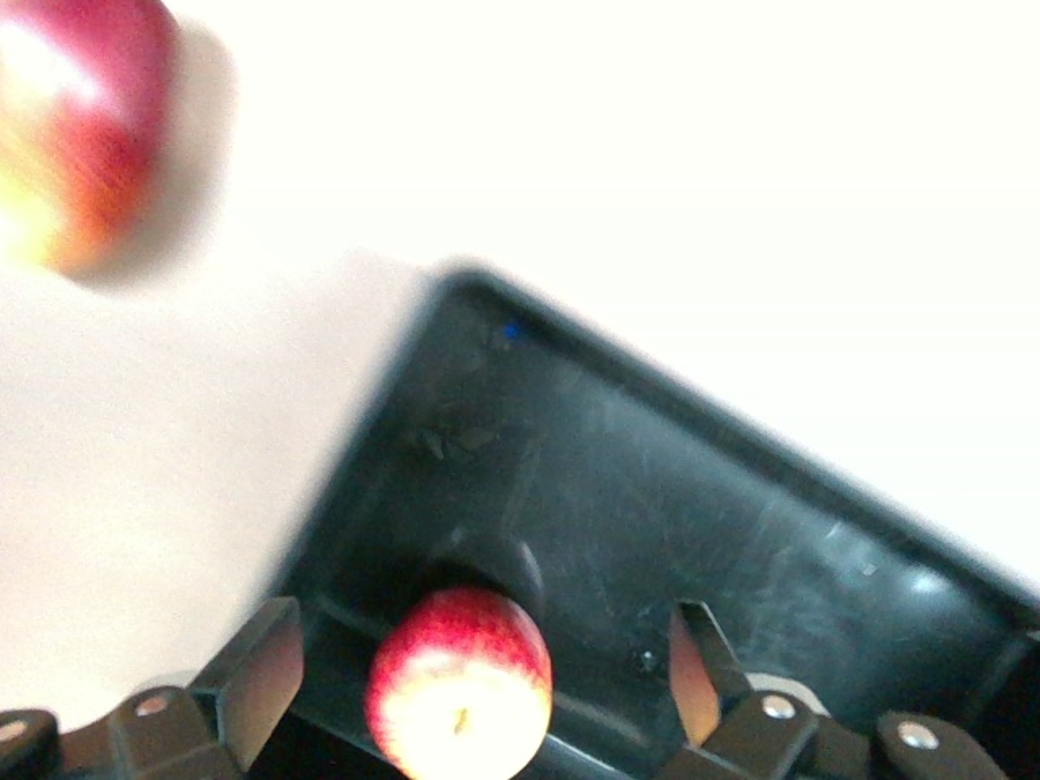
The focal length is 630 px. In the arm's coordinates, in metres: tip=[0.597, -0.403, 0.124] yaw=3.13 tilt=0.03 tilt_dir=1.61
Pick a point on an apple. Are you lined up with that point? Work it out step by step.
Apple: pixel (462, 683)
Where the gripper would land: (502, 500)
Offset right in the image ≈ -0.014 m
Offset up in the image ≈ -0.052 m
Image right, in the arm's axes = (cos(yaw), sin(yaw)) = (cos(3.13), sin(3.13)) = (-1.000, 0.012)
Image up, in the arm's axes = (-sin(yaw), cos(yaw)) = (-0.012, -1.000)
Move = offset right · image right + offset up · image up = -0.014 · (-1.000, 0.012) + (-0.052) · (-0.012, -1.000) = (0.015, 0.052) m
Target = tip + move = (0.597, -0.403) + (0.015, 0.052) = (0.612, -0.351) m
Distance to move = √(0.015² + 0.052²) = 0.054 m
Lined up (within 0.02 m)? 0.054 ≥ 0.02, so no
